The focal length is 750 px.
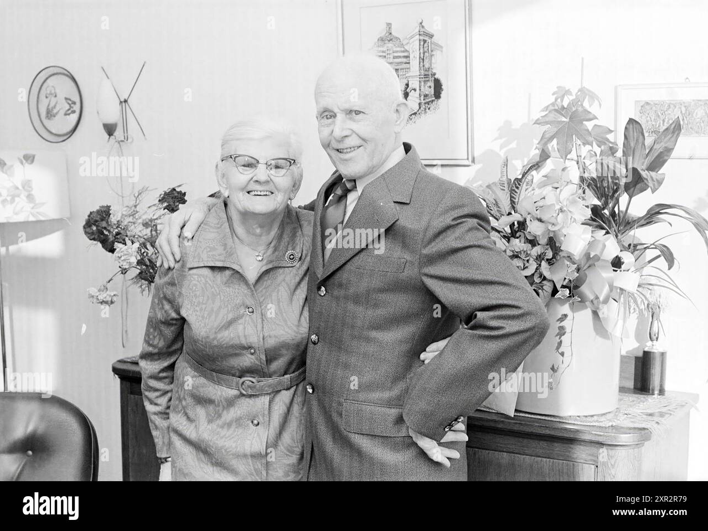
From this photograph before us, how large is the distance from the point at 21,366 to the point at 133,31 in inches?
58.2

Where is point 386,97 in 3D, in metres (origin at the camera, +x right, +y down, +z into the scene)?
(0.06, -0.33, 1.49)

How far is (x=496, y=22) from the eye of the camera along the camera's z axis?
2.20 metres

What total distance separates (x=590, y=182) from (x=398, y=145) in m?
0.55

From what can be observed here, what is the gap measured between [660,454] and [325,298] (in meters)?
0.94

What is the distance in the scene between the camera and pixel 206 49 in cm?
273

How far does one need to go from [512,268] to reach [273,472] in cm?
69

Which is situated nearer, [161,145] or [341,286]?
[341,286]

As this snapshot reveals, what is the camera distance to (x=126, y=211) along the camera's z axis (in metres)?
2.32

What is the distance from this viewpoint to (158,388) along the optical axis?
1.78m

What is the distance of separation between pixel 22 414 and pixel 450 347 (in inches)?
41.5

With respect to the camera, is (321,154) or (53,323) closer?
(321,154)

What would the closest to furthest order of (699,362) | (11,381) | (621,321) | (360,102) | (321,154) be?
(360,102), (621,321), (699,362), (321,154), (11,381)

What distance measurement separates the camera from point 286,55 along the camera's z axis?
2580 mm

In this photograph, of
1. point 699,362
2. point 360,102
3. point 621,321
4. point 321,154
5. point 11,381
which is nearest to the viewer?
point 360,102

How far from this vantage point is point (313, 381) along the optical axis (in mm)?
1559

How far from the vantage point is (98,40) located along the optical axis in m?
2.92

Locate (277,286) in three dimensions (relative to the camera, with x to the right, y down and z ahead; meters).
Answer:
(-0.16, 0.05, 1.62)

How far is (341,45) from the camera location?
7.98ft

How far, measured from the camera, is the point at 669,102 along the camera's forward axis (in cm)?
206

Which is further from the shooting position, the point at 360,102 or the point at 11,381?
the point at 11,381

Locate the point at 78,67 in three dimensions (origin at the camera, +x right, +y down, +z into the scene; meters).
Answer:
(-1.09, -0.79, 2.98)

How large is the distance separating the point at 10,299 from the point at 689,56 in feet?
9.04
